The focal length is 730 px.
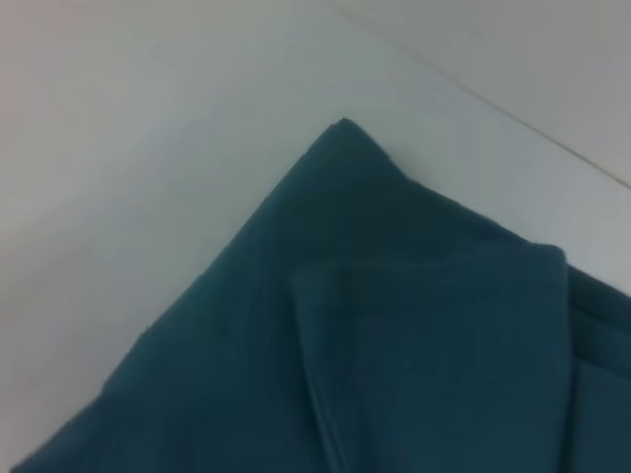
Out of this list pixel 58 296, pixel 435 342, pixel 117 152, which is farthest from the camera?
pixel 117 152

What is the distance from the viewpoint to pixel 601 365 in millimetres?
292

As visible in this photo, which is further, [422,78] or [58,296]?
[422,78]

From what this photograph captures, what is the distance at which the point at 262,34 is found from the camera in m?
0.436

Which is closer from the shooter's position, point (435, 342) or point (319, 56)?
point (435, 342)

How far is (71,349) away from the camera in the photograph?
0.332 m

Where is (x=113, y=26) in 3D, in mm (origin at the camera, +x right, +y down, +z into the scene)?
(-120, -125, 446)

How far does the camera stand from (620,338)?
0.305 metres

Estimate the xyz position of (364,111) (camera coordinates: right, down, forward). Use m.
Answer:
(0.026, -0.068, 0.401)

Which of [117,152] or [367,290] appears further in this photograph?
[117,152]

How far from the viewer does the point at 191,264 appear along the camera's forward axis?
353 millimetres

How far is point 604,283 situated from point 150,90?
25.9cm

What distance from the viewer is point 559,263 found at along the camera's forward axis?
1.013ft

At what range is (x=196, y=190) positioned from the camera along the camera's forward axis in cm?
37.7

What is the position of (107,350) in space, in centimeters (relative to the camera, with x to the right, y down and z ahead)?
(-9.3, 5.1, 33.0)

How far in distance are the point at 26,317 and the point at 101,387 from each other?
0.175 ft

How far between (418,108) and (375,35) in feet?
0.199

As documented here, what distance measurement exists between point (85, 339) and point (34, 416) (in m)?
0.039

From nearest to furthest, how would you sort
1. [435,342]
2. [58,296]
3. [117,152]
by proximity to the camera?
1. [435,342]
2. [58,296]
3. [117,152]

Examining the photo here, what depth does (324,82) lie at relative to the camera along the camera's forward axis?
0.413 m

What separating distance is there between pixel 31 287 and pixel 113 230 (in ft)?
0.153

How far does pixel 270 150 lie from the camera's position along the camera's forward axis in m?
0.389

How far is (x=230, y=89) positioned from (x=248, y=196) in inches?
2.94
